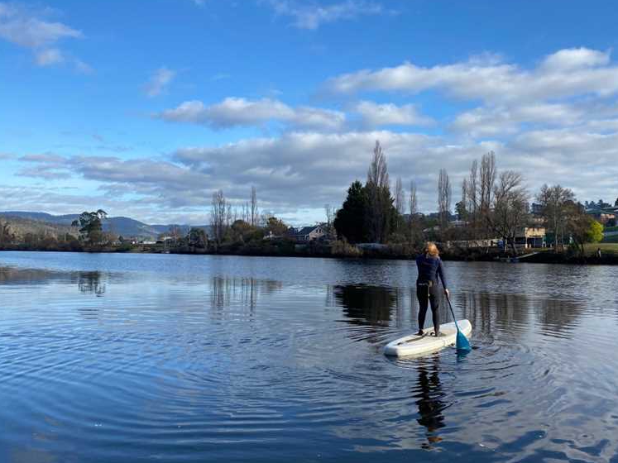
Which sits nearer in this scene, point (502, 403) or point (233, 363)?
point (502, 403)

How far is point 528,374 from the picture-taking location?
29.8 feet

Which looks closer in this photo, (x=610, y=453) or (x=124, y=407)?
(x=610, y=453)

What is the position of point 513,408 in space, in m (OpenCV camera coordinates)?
(2.76, 2.39, 7.15)

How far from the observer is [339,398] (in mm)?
7558

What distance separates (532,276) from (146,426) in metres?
37.0

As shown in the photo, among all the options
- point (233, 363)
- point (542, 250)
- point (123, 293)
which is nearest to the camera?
point (233, 363)

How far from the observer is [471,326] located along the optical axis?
1403 cm

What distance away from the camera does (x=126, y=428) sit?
6357 millimetres

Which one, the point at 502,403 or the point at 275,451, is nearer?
the point at 275,451

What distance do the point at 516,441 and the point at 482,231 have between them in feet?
226

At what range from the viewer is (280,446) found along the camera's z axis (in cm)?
584

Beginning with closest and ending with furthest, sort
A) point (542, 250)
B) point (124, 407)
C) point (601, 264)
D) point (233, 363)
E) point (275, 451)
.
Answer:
point (275, 451) < point (124, 407) < point (233, 363) < point (601, 264) < point (542, 250)

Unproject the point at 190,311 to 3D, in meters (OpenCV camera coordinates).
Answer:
(-3.98, 2.69, 17.88)

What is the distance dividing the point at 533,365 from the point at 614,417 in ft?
9.42

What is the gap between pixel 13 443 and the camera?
19.5ft

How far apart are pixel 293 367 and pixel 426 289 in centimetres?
433

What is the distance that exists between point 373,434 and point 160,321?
10466mm

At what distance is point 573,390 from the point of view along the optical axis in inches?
320

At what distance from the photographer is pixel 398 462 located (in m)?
5.44

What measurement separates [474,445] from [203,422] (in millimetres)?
3227

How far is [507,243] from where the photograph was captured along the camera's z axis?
75.6 meters

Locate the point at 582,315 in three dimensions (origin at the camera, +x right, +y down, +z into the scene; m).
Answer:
(8.97, 2.76, 17.40)
